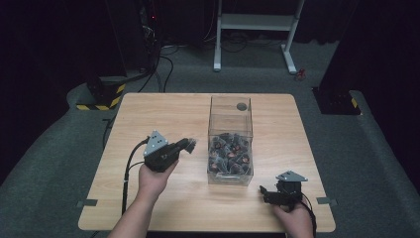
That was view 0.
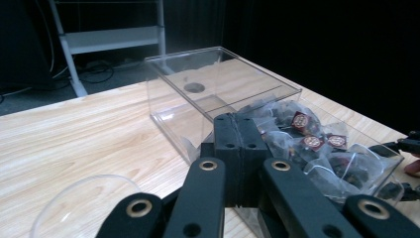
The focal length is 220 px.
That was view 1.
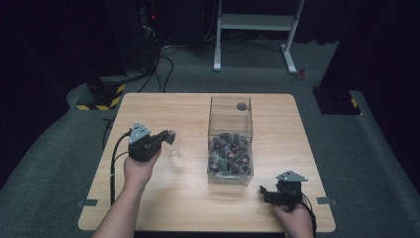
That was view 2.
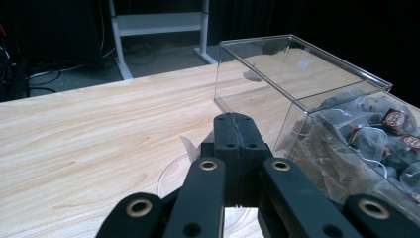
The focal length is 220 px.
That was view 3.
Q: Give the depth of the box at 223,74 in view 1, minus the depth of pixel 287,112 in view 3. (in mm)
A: 186 mm
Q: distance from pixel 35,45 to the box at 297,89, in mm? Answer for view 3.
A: 1736 mm
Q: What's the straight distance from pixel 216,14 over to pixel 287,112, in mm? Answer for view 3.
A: 2027 mm
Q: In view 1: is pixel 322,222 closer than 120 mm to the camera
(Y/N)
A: Y
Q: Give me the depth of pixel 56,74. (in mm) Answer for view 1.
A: 1601 mm
